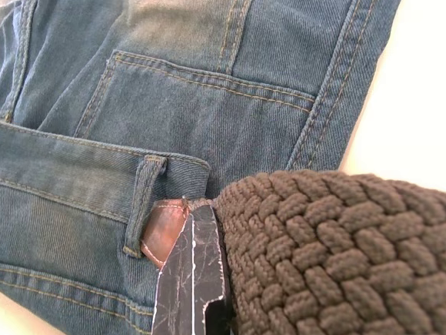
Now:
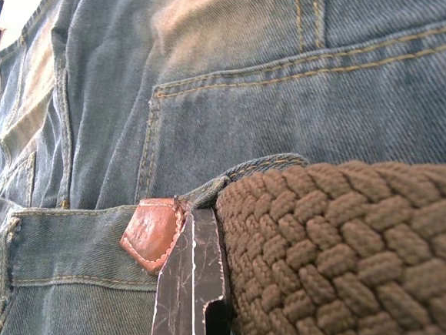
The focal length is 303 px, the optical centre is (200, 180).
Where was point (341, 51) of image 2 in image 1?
[237, 81]
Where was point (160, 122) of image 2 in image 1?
[112, 79]
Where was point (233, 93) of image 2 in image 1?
[169, 81]
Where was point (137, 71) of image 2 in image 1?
[103, 30]
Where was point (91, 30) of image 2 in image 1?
out of view
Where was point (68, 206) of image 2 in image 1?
[10, 120]
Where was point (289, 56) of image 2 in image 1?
[209, 71]
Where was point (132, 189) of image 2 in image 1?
[75, 123]
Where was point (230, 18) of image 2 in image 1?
[183, 25]
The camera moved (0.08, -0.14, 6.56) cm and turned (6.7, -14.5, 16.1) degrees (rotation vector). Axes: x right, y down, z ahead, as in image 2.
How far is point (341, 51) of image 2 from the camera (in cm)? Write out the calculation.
In image 1: (237, 81)
Lens distortion: small
Without the rotation = (237, 81) rotated by (-6.7, 14.5, -16.1) degrees = (290, 97)
Disparity in x = 290 − 341 = -51 px
Pixels from centre = 290 − 200 = 90 px
Depth = (focal length × move right − pixels from centre × move ahead) ÷ disparity = (303 × 0.08 − 90 × 6.56) ÷ (-51) = (24.24 − 590.4) ÷ (-51) = -566.16 ÷ (-51) = 11.1 cm
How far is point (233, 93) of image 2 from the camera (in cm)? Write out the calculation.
In image 1: (169, 81)
Lens distortion: small
Without the rotation = (169, 81) rotated by (-6.7, 14.5, -16.1) degrees = (224, 120)
Disparity in y = 120 − 93 = 27 px
Pixels from centre = 120 − 180 = -60 px
Depth = (focal length × move down − pixels from centre × move ahead) ÷ disparity = (303 × (-0.14) − (-60) × 6.56) ÷ 27 = (-42.42 − (-393.6)) ÷ 27 = 351.18 ÷ 27 = 13.0 cm
